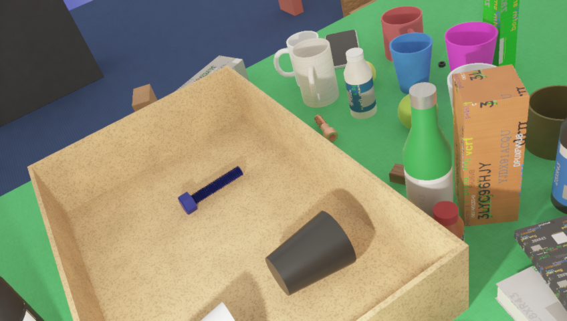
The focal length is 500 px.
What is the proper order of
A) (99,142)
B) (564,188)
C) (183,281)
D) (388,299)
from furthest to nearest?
1. (99,142)
2. (183,281)
3. (564,188)
4. (388,299)

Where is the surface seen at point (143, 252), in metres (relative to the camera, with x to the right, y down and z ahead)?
(-0.225, 0.148, 0.811)

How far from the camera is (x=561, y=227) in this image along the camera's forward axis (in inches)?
24.32

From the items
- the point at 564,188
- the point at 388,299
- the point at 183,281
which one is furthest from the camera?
the point at 183,281

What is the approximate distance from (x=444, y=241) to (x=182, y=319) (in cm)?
36.7

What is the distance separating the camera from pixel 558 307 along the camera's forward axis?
55.7cm

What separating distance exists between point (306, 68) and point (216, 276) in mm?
428

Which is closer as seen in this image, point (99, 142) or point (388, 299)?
point (388, 299)

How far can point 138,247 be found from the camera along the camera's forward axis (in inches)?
32.39

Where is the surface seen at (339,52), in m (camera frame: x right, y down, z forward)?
(0.126, -0.243, 1.136)

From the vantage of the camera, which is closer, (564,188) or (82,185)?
(564,188)

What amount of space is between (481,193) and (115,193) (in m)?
0.641

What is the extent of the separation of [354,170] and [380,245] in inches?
4.60

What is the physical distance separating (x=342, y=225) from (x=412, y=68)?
0.344 meters

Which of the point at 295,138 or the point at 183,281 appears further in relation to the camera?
the point at 295,138

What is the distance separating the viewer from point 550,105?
79.2 centimetres

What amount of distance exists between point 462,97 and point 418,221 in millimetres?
154

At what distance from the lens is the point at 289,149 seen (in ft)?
2.909

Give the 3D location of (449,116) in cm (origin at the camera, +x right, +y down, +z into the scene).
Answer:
(29.4, -7.9, 89.3)

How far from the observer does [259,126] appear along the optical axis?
38.42 inches

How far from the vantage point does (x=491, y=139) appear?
0.603 metres

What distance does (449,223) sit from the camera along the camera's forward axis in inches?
24.13

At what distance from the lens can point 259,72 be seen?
1.169 m
